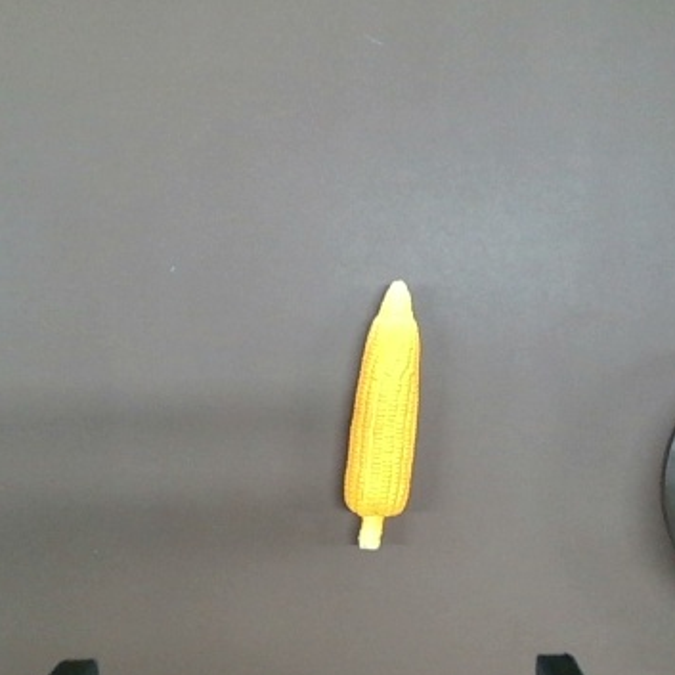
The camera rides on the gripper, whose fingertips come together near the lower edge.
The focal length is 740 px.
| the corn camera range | 21.4 inches |
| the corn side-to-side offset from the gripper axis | right: 1.1 inches |
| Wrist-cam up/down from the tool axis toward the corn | up |
